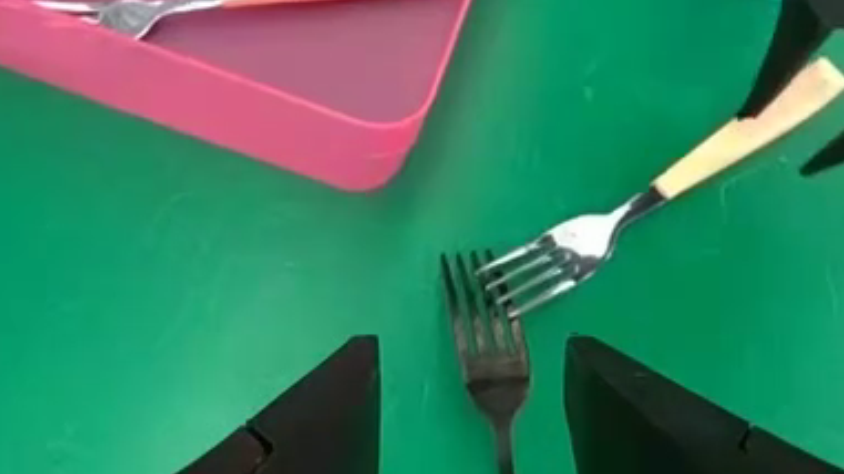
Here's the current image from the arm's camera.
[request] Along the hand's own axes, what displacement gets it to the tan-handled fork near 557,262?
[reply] right by 49 mm, then down by 50 mm, then forward by 171 mm
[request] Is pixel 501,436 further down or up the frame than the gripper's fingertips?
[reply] down
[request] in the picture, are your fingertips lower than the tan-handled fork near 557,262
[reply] yep
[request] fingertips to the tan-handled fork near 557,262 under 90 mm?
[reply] nope
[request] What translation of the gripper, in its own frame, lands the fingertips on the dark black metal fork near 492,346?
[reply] right by 21 mm, then down by 71 mm, then forward by 141 mm
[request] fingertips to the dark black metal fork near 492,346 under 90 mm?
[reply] nope
